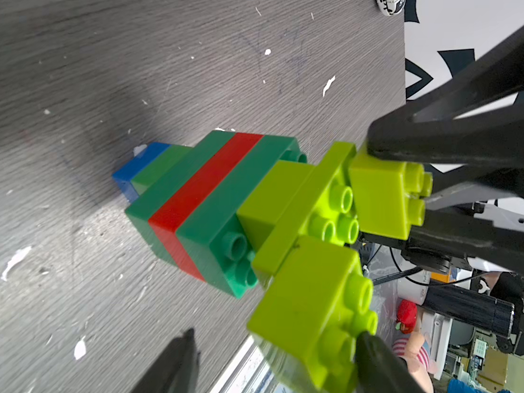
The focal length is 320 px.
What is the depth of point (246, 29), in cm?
24.4
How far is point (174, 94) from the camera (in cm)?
20.0
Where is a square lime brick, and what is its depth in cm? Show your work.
Position in the image: (307, 321)
Edges: (268, 288), (355, 339)
Size in pixels = sqrt((355 - 268)**2 + (339 - 288)**2) = 101 px
Real size ~ 2.5 cm
Depth = focal length * real size / size in pixels = 320 * 2.5 / 101 = 7.9 cm
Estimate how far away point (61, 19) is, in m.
0.147
